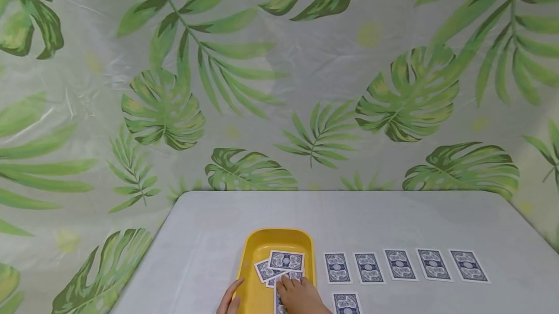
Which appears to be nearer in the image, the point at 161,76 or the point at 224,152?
the point at 161,76

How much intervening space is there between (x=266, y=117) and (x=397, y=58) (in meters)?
0.328

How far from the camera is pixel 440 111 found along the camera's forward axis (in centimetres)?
61.3

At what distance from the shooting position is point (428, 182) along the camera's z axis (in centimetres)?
77.5

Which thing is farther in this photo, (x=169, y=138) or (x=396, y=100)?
(x=169, y=138)

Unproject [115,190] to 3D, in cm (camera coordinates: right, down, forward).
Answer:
(-35.2, 8.0, 52.4)

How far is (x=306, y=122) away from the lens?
655 millimetres

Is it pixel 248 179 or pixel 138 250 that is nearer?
pixel 138 250

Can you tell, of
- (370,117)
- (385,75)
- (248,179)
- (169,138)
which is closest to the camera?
(385,75)

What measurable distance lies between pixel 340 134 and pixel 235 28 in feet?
1.236

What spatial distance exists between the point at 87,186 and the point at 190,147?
333 mm

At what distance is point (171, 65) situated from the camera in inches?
22.59

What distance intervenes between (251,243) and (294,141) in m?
0.317

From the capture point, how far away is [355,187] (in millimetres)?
813

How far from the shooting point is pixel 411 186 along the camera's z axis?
79.0cm

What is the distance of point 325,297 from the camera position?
53.7 centimetres

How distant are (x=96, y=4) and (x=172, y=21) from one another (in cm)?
14.8

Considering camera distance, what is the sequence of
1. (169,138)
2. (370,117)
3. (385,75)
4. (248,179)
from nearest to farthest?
(385,75), (370,117), (169,138), (248,179)

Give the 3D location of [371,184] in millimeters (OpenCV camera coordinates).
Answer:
(287, 95, 796)

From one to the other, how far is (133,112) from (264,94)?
1.137 ft

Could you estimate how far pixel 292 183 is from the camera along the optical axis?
0.818 meters

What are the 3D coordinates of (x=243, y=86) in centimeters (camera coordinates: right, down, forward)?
(-8.8, -18.9, 61.0)

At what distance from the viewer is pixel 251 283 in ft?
1.857
